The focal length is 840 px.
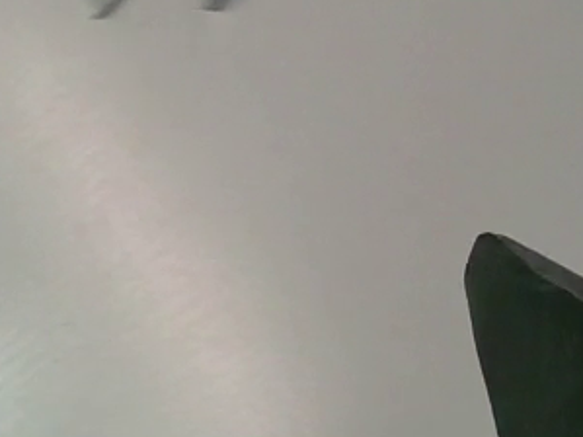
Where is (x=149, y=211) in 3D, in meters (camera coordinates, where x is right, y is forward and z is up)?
(-0.055, 0.320, 0.003)

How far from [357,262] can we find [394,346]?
32mm

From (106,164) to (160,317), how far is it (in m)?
0.063

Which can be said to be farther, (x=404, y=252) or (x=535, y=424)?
(x=404, y=252)

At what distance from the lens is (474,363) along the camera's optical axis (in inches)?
11.65

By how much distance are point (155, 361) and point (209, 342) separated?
0.084ft

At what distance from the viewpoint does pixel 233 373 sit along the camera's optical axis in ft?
1.060

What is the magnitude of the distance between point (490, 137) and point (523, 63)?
2.6 cm

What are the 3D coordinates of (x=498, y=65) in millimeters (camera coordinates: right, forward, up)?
(66, 274, 50)

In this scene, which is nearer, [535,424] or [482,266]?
[535,424]

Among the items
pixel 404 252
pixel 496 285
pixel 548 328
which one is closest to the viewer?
pixel 548 328

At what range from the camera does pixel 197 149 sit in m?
0.309

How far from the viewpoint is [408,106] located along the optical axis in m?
0.285

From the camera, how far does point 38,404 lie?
1.158 ft

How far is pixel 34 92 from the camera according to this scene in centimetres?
32.5

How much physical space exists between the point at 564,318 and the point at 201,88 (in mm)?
212

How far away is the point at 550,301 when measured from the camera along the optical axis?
117 millimetres

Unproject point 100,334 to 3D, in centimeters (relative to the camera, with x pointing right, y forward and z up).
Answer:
(-7.7, 33.7, -4.6)

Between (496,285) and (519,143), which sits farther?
(519,143)

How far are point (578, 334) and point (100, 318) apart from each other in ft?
0.837

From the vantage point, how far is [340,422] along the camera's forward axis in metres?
0.314

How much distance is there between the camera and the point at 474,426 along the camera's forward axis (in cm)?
30.0

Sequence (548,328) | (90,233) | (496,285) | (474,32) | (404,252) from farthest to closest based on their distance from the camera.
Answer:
1. (90,233)
2. (404,252)
3. (474,32)
4. (496,285)
5. (548,328)
